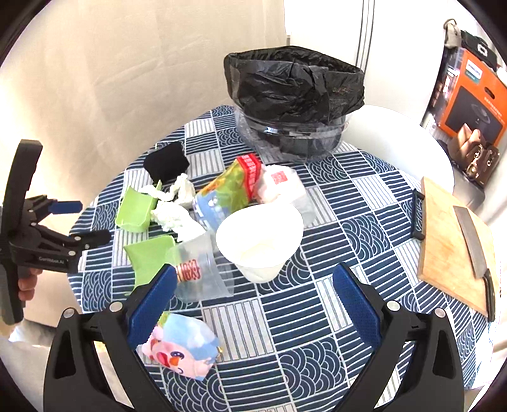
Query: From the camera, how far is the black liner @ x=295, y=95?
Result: 20.8 cm
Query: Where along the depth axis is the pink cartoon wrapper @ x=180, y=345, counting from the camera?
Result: 16.1 cm
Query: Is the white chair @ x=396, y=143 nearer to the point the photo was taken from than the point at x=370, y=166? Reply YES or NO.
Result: NO
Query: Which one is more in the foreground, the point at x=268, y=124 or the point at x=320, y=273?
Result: The point at x=320, y=273
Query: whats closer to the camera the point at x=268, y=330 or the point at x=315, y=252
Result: The point at x=268, y=330
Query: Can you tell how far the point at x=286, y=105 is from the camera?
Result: 22.5 cm
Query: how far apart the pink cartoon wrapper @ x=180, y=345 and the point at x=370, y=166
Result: 44.4 cm
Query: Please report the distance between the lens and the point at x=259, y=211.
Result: 19.6 cm
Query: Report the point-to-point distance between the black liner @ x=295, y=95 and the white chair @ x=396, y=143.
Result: 41.1 cm
